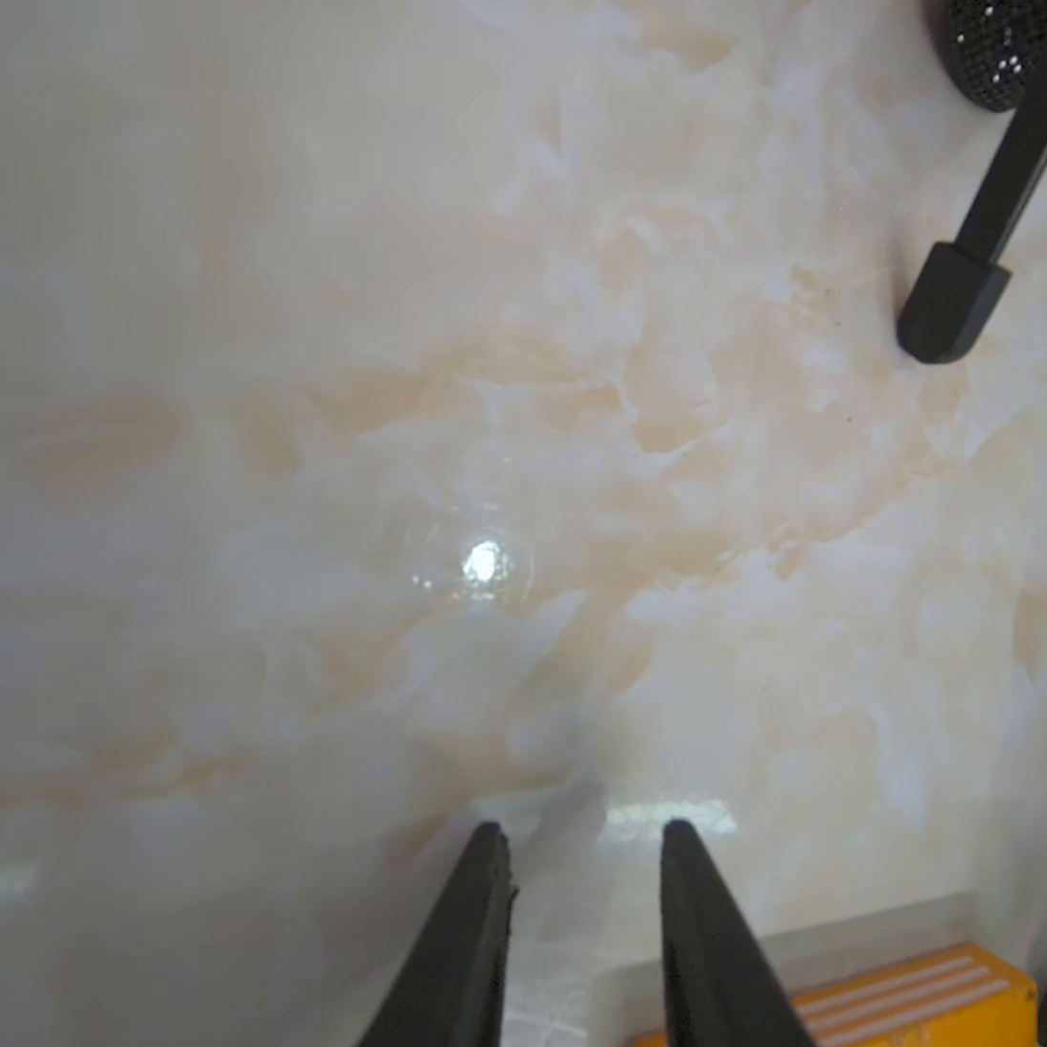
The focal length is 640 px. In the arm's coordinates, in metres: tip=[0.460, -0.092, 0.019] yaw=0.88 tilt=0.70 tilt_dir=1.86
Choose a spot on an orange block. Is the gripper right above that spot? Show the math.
Orange block: pixel (900, 1020)
Where the gripper would land: (566, 840)
Error right in the picture ≈ 0.060 m
Error up in the picture ≈ -0.035 m
Picture right, in the arm's axes = (cos(yaw), sin(yaw)) = (cos(0.88), sin(0.88)) = (0.637, 0.771)
Picture up, in the arm's axes = (-sin(yaw), cos(yaw)) = (-0.771, 0.637)
Move = error right × picture right + error up × picture up = 0.060 × (0.637, 0.771) + (-0.035) × (-0.771, 0.637) = (0.065, 0.024) m
Target = tip + move = (0.460, -0.092) + (0.065, 0.024) = (0.525, -0.068) m
Distance to move = √(0.065² + 0.024²) = 0.069 m
Lined up (within 0.02 m)? 0.069 ≥ 0.02, so no
